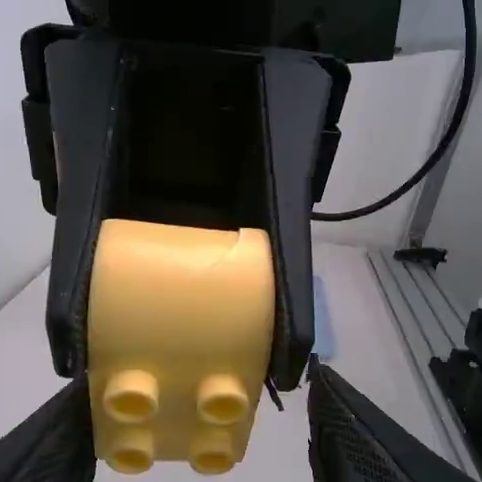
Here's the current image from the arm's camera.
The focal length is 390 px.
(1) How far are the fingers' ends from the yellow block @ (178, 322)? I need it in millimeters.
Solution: 37mm.
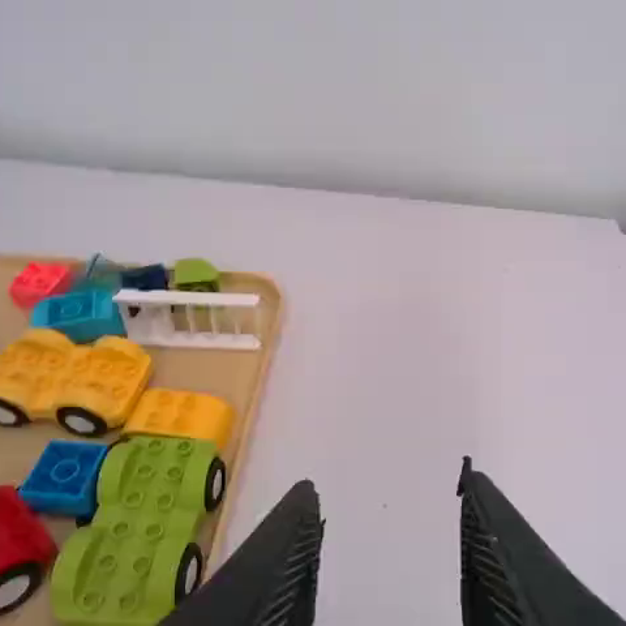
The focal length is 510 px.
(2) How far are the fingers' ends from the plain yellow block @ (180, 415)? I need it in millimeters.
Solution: 246mm.
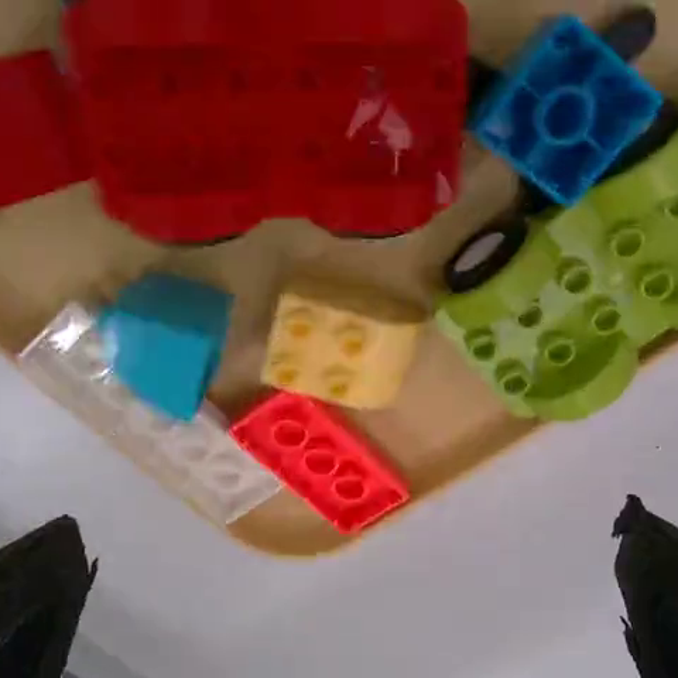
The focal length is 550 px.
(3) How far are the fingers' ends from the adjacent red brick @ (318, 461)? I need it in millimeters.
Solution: 109mm.
